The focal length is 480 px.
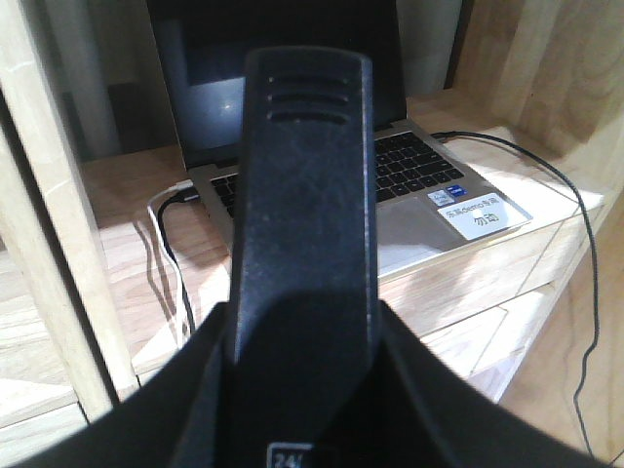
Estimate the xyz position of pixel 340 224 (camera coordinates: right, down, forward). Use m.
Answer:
(0.009, 0.003, 0.103)

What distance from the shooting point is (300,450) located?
90 millimetres

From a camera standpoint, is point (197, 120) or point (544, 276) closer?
point (197, 120)

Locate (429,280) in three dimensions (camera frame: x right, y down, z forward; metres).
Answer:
(0.137, 0.072, 0.500)

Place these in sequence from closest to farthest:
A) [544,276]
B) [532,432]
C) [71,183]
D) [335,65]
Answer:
[532,432], [335,65], [71,183], [544,276]

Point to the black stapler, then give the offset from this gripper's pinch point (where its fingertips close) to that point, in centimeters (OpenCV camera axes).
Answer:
(306, 194), offset (0.2, -3.4, -1.6)

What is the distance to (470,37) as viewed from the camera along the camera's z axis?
0.73 metres

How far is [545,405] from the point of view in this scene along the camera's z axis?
33.90 inches

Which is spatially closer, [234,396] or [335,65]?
[234,396]

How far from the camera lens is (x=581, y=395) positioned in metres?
0.77

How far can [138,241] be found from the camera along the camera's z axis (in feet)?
1.58

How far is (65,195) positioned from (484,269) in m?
0.44

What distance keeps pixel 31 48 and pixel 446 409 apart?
0.752 ft

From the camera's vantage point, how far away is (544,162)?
1.965ft

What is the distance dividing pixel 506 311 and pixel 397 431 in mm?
621

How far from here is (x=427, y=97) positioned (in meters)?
0.76

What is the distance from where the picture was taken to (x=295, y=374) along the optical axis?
0.09 meters
